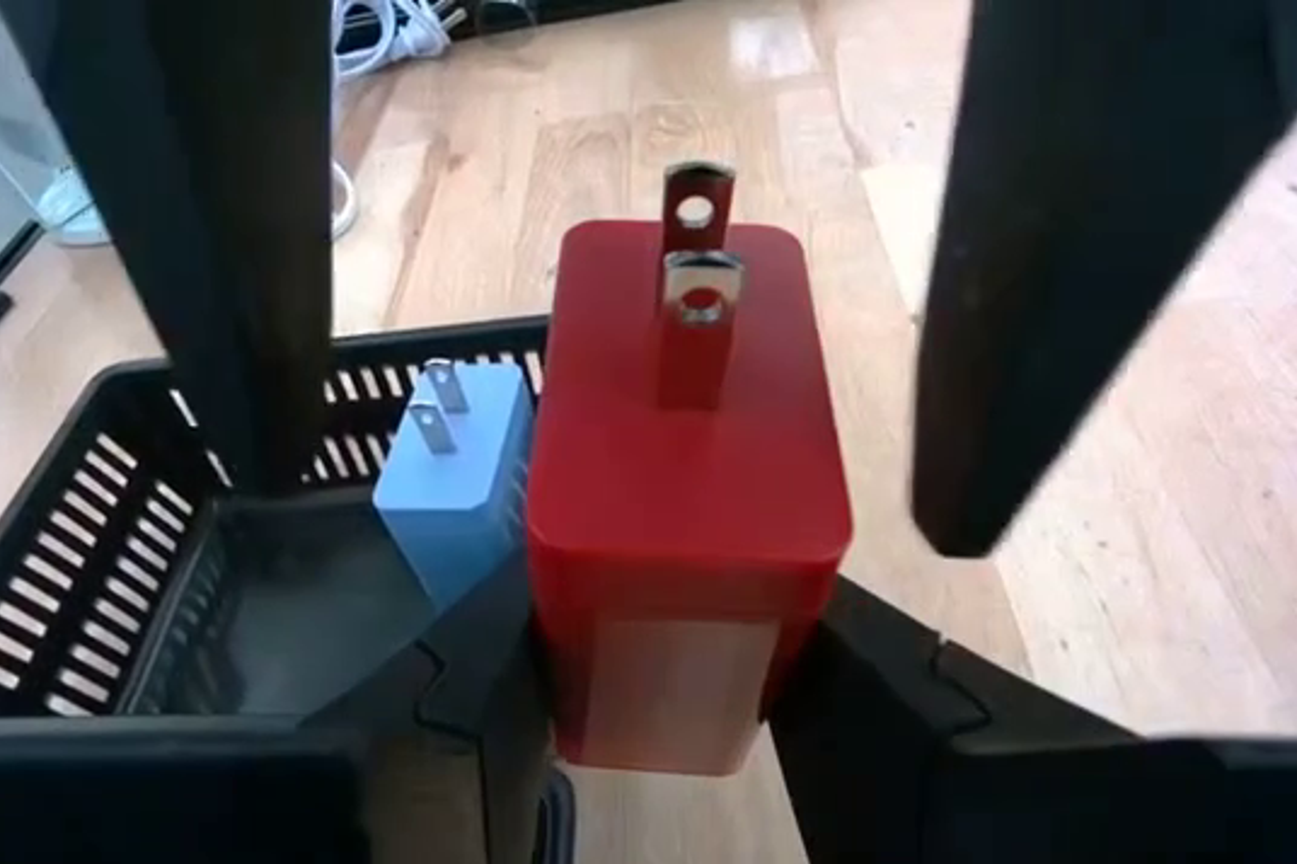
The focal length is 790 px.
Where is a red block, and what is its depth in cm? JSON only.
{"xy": [688, 475], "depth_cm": 7.1}
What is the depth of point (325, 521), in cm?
24.2
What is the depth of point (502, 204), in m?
0.348
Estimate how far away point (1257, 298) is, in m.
0.231
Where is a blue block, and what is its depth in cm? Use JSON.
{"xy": [446, 494], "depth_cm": 16.8}
